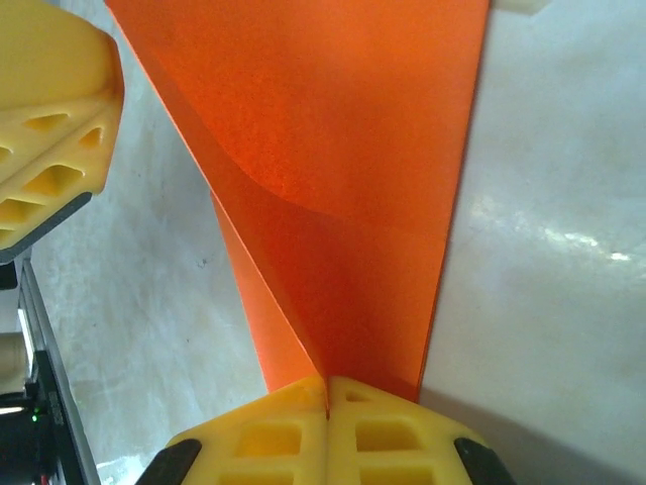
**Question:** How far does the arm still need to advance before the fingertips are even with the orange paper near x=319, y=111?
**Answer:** Estimated 4.2 cm.

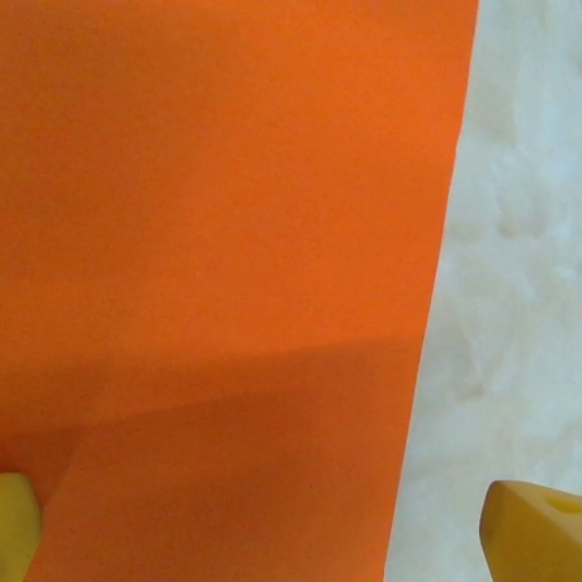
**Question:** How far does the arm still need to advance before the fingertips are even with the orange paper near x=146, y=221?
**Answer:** Estimated 2.1 cm.

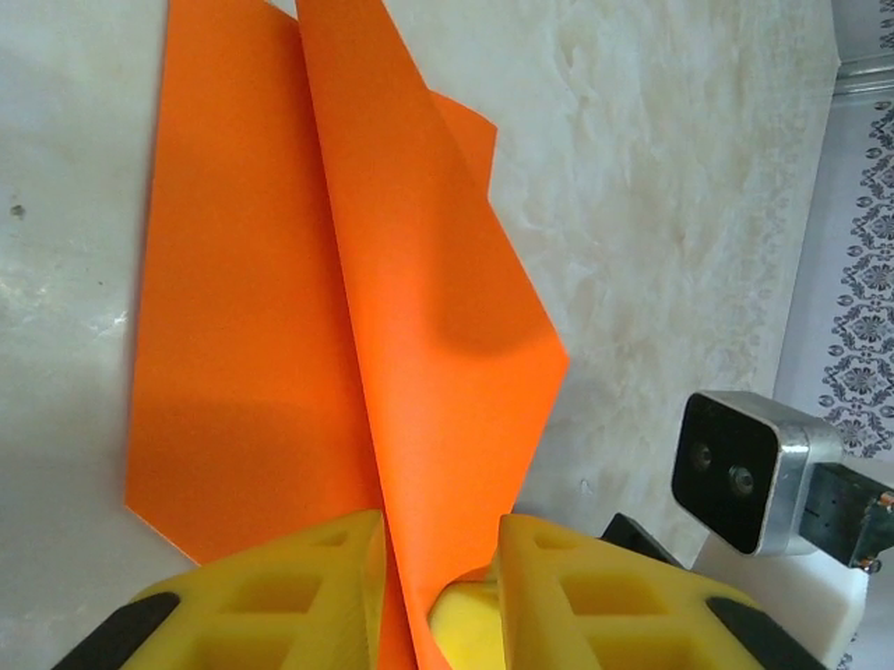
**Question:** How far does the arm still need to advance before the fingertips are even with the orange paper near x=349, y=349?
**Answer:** Estimated 4.9 cm.

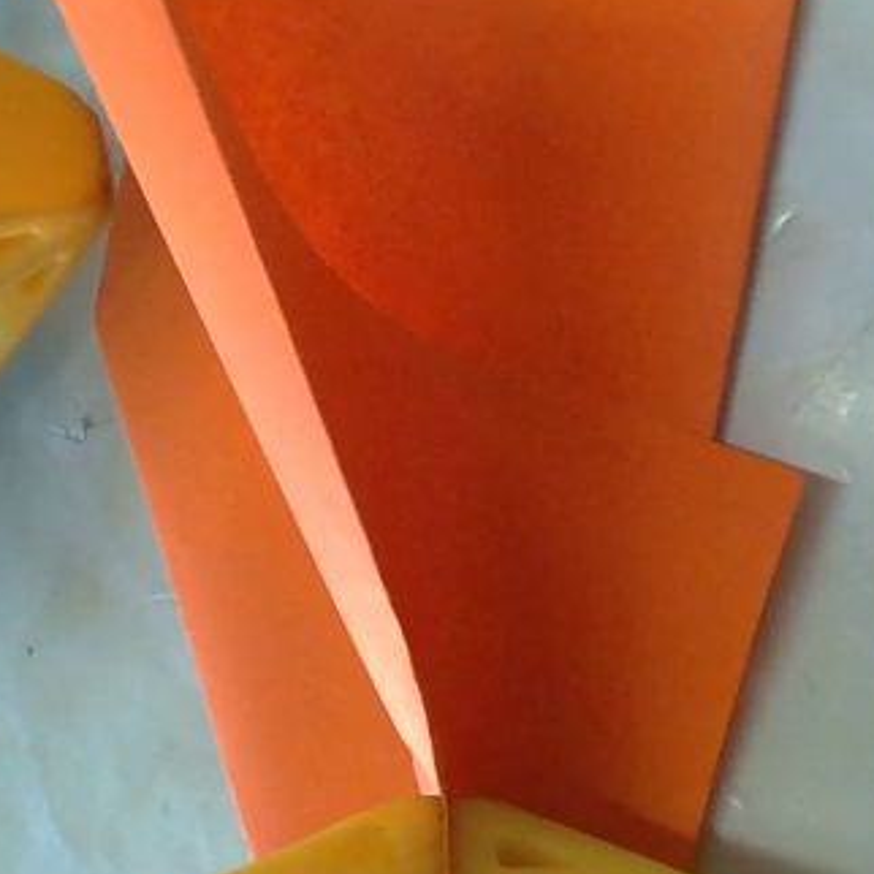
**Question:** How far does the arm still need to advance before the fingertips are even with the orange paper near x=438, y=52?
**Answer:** Estimated 3.7 cm.

